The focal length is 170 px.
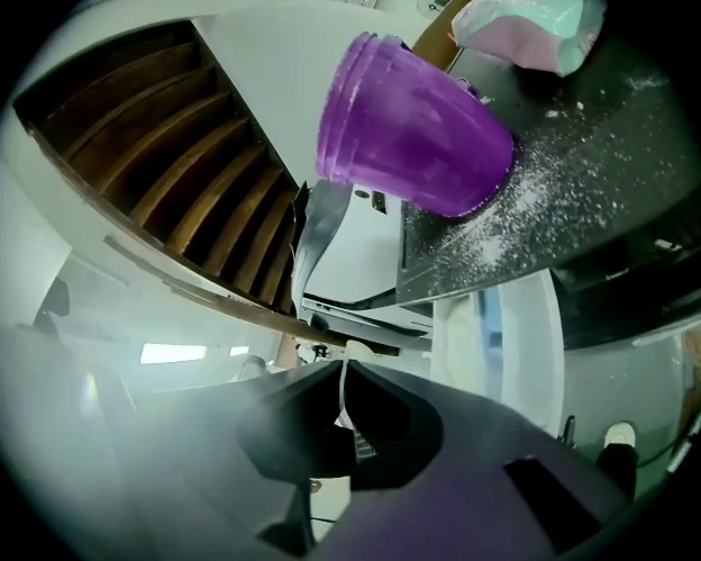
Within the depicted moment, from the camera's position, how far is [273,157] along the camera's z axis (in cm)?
132.6

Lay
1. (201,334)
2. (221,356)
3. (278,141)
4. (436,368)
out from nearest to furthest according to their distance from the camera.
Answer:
(436,368) < (278,141) < (201,334) < (221,356)

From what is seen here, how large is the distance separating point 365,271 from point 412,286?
0.273m

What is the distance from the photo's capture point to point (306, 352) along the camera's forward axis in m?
4.516

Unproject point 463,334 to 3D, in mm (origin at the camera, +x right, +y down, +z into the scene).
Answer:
(154, 74, 202)

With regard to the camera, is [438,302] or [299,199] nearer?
[438,302]

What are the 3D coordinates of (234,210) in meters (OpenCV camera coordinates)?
(-0.913, -0.545, 1.122)

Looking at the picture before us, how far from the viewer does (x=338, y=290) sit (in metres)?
0.569

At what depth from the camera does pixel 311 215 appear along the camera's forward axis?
0.512 metres

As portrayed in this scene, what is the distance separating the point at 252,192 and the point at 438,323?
1.598m

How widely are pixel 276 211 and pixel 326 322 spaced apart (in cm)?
127.4

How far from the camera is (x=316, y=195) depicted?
529 mm

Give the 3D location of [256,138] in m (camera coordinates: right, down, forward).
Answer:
(-0.841, -1.268, 1.134)

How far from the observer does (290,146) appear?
4.105ft

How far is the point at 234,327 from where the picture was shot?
10.647 feet

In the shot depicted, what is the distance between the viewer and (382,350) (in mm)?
1544

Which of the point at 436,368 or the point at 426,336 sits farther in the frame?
the point at 426,336

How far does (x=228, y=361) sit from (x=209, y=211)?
3.377 meters

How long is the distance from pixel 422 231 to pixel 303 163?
1659 millimetres

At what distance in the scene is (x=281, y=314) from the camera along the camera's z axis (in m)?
1.451

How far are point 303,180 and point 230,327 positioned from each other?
128.23 inches

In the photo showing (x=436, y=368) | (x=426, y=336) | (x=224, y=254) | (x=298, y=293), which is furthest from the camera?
(x=224, y=254)

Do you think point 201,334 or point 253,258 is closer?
point 253,258
